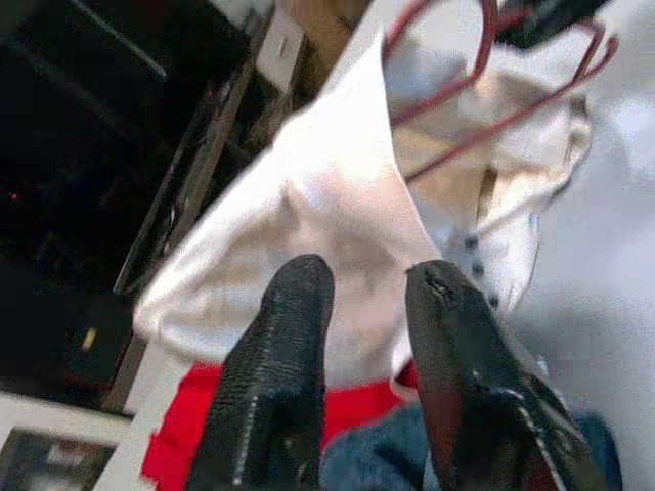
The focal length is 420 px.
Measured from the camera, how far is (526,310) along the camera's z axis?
32.5 centimetres

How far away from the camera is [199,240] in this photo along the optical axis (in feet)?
0.618

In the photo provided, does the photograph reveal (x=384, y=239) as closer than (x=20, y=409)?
Yes

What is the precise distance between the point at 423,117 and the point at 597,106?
0.197 meters

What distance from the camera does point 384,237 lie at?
0.186m

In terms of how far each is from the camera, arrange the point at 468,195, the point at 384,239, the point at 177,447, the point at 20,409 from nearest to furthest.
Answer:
the point at 384,239
the point at 468,195
the point at 177,447
the point at 20,409

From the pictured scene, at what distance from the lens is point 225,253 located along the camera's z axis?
0.620ft

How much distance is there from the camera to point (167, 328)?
202 millimetres

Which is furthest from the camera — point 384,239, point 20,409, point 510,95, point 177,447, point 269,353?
point 20,409

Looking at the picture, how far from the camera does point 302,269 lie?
8.8 centimetres

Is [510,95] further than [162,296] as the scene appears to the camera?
Yes

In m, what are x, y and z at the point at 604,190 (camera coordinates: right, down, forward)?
(0.213, -0.045, 0.322)

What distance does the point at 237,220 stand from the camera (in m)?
0.183

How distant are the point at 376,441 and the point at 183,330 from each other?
0.174 m

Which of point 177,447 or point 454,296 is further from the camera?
point 177,447

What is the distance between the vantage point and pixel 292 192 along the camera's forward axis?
0.178 metres

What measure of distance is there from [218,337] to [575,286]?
256 mm

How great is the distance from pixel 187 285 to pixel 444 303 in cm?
14.8

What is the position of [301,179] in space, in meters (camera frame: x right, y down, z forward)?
(-0.013, -0.029, 0.176)

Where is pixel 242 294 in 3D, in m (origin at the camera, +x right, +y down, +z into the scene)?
(-0.044, 0.023, 0.203)

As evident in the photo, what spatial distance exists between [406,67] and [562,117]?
156mm

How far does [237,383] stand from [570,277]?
1.040 ft

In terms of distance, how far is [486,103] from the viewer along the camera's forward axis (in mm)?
284
